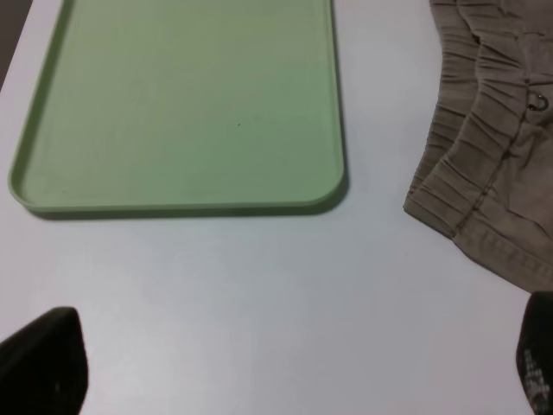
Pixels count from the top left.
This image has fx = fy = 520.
Q: Which side of the frame must the tray near <181, 104> be shifted toward so it is in line with the gripper?
A: right
Q: Based on the image, should the gripper go right or left to line up with the gathered waistband near <484, 165>?
A: right
